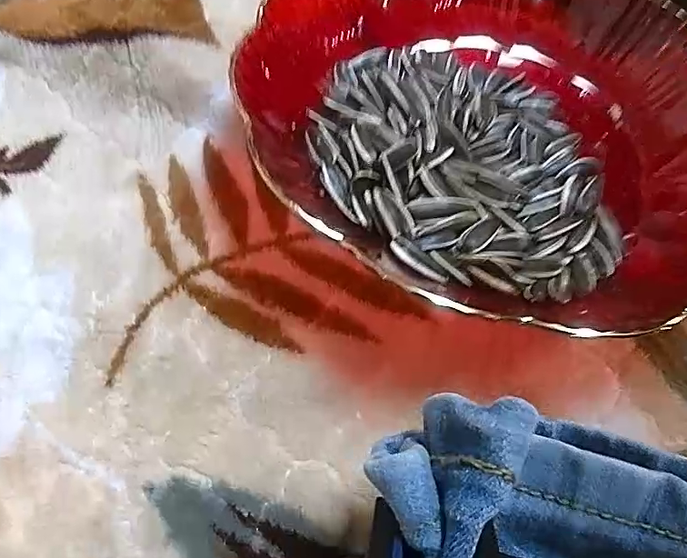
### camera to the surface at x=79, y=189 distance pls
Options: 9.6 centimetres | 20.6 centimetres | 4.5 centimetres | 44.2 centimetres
20.6 centimetres

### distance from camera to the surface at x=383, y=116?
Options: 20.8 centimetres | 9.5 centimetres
20.8 centimetres

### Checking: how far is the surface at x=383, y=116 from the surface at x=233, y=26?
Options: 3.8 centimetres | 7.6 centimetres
7.6 centimetres

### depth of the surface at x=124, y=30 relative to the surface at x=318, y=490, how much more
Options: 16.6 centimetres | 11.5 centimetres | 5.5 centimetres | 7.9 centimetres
5.5 centimetres

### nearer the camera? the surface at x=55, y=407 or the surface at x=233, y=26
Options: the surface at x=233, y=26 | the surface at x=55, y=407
the surface at x=55, y=407

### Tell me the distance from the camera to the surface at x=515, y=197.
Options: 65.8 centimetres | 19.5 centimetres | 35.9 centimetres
19.5 centimetres

